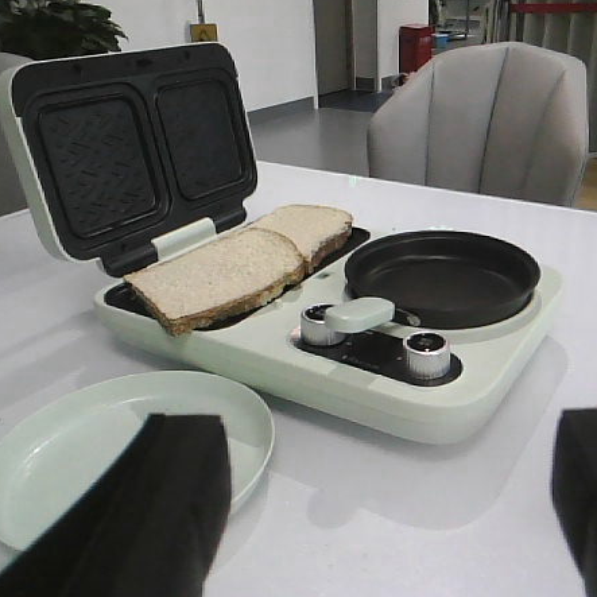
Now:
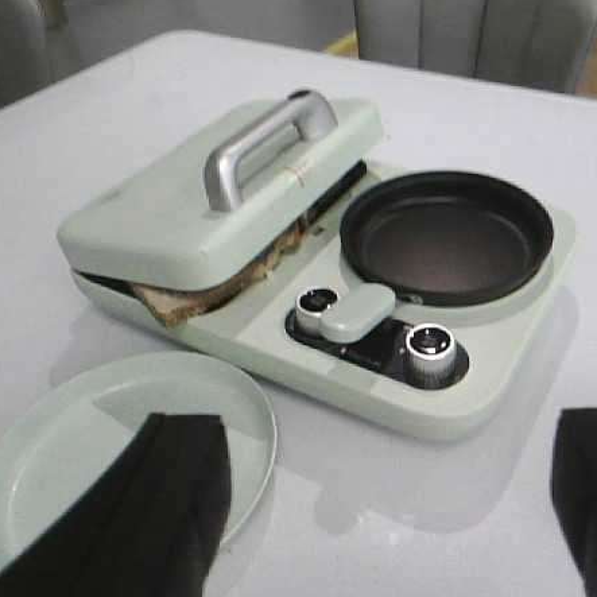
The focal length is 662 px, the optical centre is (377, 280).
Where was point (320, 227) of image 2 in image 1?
[325, 273]
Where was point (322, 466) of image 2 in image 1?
[317, 472]
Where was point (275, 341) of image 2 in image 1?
[279, 349]
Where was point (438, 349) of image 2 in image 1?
[433, 348]
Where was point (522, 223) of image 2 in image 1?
[511, 273]
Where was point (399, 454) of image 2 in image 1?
[394, 464]
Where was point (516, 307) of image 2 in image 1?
[508, 330]
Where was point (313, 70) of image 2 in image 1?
[330, 181]
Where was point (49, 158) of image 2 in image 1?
hidden
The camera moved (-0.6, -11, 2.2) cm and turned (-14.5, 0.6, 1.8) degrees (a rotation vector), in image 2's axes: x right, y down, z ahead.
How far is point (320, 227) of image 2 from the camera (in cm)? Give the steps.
Same point in image 1: (325, 273)
Lens distortion: small
With the camera's turn undone = (325, 273) rotated by (14.5, -0.6, -1.8) degrees = (313, 103)
Disparity in y = 103 − 227 = -124 px
Pixels from centre = 103 − 280 = -177 px
Depth = (focal length × move down − pixels from centre × move ahead) ÷ disparity = (662 × (-11) − (-177) × 2.2) ÷ (-124) = (-7282 − (-389.4)) ÷ (-124) = -6892.6 ÷ (-124) = 55.6 cm
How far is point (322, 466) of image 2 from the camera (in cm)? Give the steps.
Same point in image 1: (317, 472)
Lens distortion: small
With the camera's turn undone = (317, 472) rotated by (14.5, -0.6, -1.8) degrees = (316, 301)
Disparity in y = 301 − 466 = -165 px
Pixels from centre = 301 − 280 = 21 px
Depth = (focal length × move down − pixels from centre × move ahead) ÷ disparity = (662 × (-11) − 21 × 2.2) ÷ (-165) = (-7282 − 46.2) ÷ (-165) = -7328.2 ÷ (-165) = 44.4 cm
